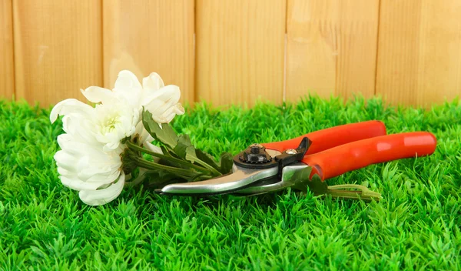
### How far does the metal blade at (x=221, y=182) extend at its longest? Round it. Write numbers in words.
Eight centimetres

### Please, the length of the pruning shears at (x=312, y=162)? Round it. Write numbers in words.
Twenty-one centimetres

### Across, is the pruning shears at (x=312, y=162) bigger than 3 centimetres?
Yes

